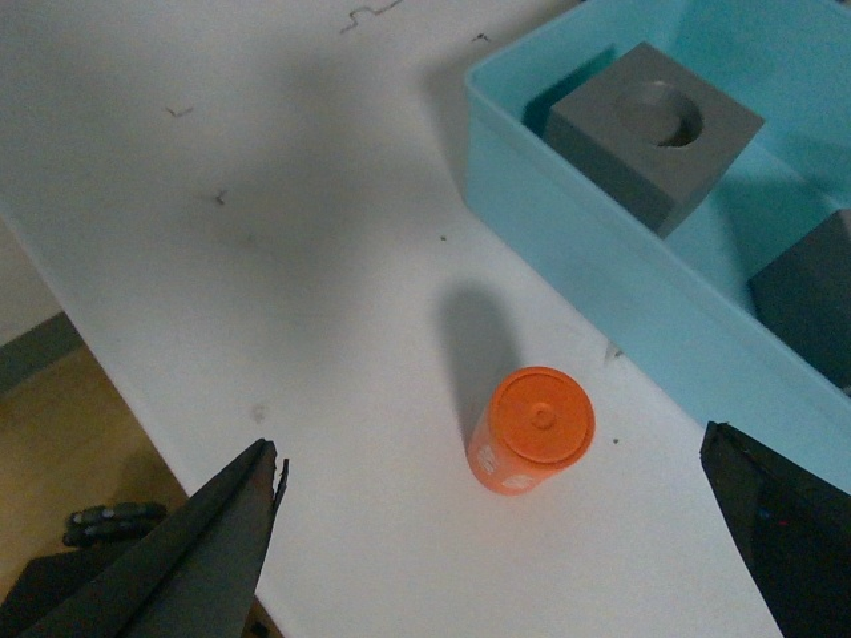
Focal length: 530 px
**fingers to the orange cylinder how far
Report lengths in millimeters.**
approx. 127 mm

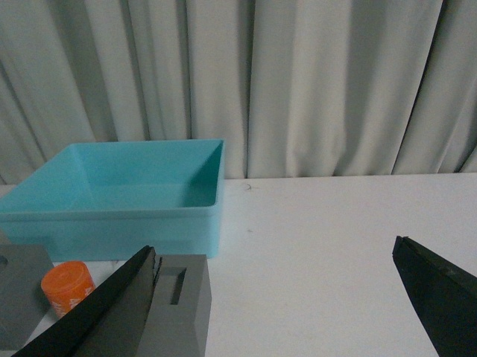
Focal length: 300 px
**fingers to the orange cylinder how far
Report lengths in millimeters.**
approx. 300 mm

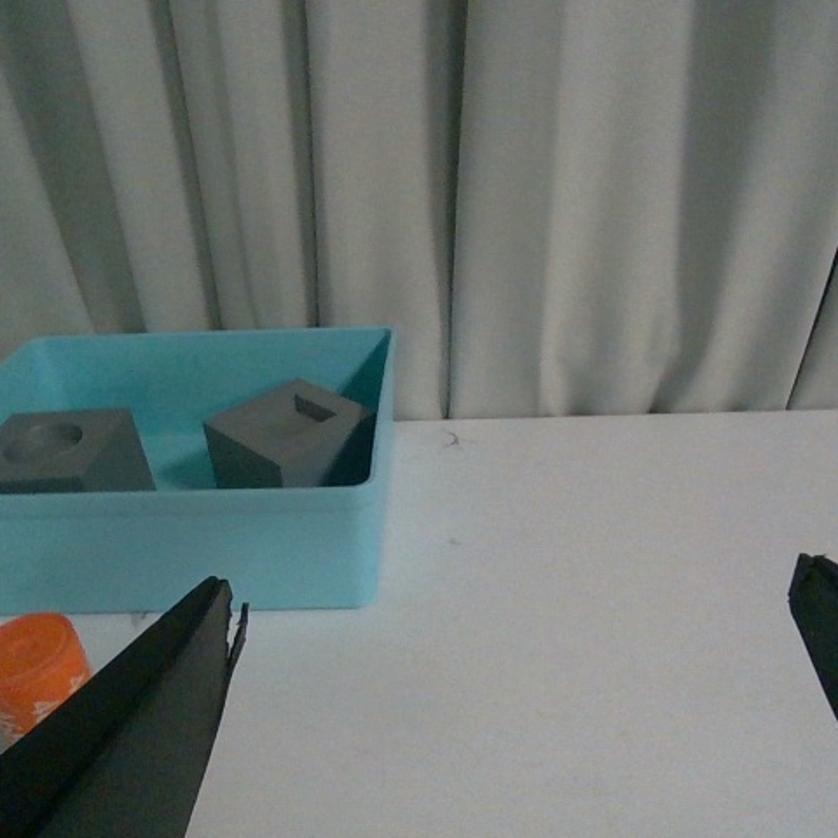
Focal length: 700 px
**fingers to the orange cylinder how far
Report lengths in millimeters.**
approx. 299 mm

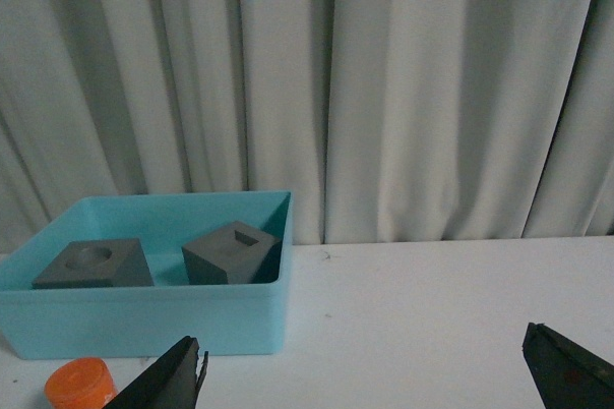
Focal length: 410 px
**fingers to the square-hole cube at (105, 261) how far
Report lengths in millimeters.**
approx. 441 mm

